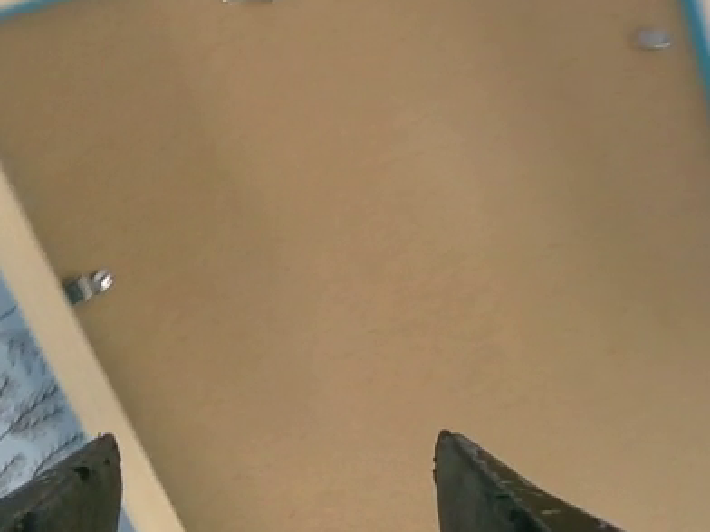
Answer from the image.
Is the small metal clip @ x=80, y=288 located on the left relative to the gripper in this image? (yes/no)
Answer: yes
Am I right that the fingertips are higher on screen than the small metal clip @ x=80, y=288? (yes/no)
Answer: no
